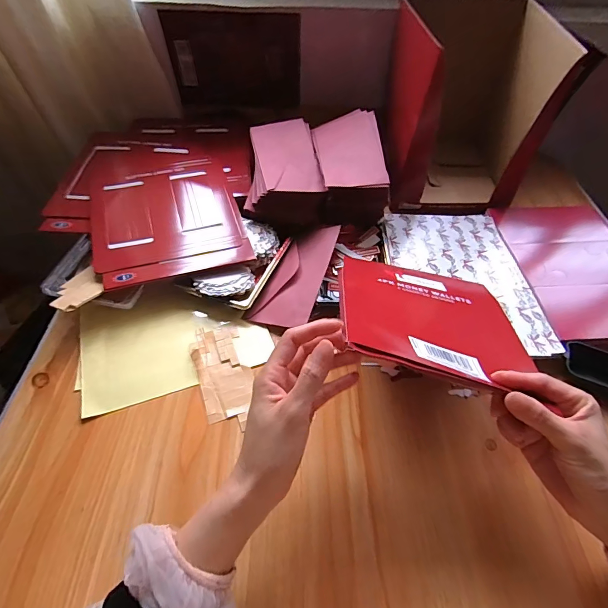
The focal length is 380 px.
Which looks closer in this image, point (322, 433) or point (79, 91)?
point (322, 433)

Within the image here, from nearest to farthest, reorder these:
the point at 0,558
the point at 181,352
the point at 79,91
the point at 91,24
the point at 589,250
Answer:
1. the point at 0,558
2. the point at 181,352
3. the point at 589,250
4. the point at 91,24
5. the point at 79,91

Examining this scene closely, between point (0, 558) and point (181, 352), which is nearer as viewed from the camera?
point (0, 558)

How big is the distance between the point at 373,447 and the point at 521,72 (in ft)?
2.090

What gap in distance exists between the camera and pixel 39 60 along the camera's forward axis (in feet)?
2.090

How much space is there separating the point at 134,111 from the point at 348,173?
0.463m

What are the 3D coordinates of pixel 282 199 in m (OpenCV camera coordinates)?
(-0.032, -0.158, 0.574)

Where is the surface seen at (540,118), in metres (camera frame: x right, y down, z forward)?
(0.325, -0.254, 0.513)

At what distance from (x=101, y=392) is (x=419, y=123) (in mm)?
542

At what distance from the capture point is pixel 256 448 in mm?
275

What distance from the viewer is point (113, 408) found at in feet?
1.374

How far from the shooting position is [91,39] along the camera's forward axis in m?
0.640

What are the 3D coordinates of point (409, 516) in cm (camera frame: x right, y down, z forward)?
(10.0, 20.1, 34.9)

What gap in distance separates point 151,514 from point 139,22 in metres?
0.704

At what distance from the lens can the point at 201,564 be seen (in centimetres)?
25.7

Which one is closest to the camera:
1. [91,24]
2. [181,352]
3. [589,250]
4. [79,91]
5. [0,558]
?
[0,558]

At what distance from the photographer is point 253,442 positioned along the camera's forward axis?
0.910 ft

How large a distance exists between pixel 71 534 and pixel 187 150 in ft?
1.868

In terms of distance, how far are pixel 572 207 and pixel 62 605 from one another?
84.6cm

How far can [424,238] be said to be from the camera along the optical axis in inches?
22.45

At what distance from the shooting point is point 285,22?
0.635 meters

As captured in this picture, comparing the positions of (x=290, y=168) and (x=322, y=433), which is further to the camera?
(x=290, y=168)

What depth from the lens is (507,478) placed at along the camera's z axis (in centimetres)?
37.0
